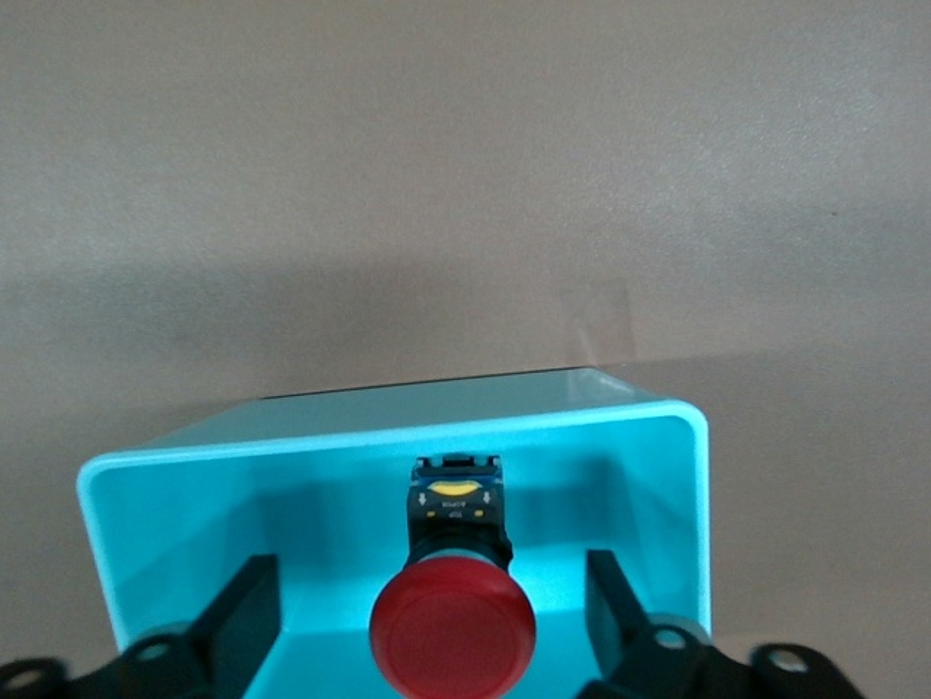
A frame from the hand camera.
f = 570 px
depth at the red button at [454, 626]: 4.8 inches
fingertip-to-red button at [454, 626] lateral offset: Right 0.3 inches
